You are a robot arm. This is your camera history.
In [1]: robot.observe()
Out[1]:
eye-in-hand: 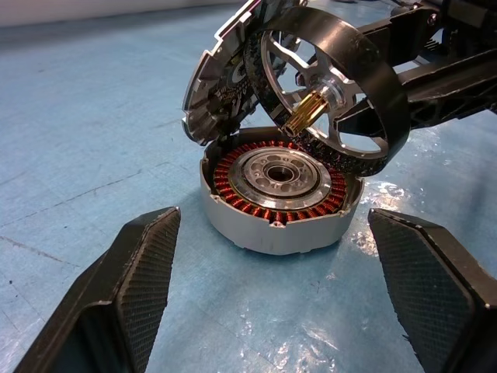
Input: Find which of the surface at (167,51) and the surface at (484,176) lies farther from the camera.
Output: the surface at (167,51)
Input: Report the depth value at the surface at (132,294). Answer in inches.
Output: 2.6 inches
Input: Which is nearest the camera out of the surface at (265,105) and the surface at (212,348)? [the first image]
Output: the surface at (212,348)
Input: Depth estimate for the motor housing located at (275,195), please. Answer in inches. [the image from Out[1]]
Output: 6.4 inches
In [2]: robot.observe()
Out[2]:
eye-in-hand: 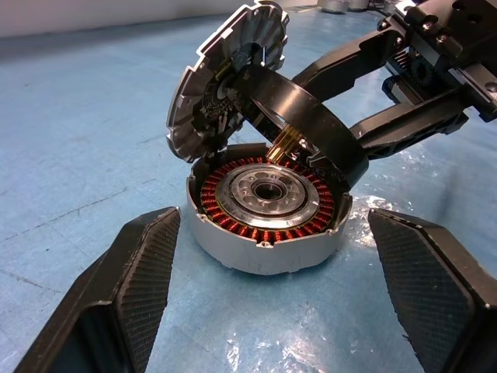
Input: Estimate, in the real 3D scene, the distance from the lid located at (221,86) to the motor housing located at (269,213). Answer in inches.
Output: 2.7 inches
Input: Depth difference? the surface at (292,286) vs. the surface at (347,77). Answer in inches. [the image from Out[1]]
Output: 2.0 inches
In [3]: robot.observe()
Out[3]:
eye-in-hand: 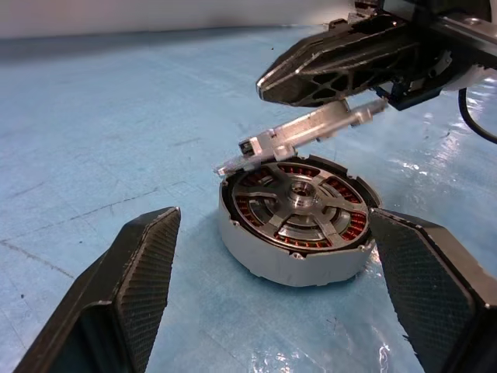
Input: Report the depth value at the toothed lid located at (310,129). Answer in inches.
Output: 5.3 inches
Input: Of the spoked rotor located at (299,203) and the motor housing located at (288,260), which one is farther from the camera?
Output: the spoked rotor
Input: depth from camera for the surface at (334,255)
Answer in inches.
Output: 5.6 inches
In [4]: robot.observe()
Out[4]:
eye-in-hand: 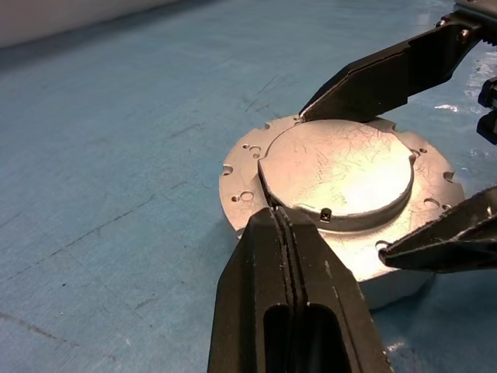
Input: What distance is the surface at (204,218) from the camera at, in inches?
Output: 6.2 inches
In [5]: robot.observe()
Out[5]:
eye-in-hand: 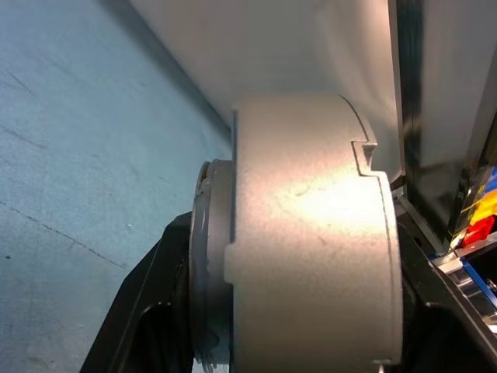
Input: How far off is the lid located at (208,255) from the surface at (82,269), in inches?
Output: 4.7 inches
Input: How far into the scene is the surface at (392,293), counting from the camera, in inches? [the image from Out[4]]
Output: 4.2 inches
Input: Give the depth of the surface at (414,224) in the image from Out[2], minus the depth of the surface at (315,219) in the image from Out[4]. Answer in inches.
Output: -0.9 inches
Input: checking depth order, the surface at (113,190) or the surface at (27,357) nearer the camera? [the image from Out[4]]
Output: the surface at (27,357)
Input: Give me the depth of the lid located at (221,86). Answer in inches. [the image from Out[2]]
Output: 6.0 inches
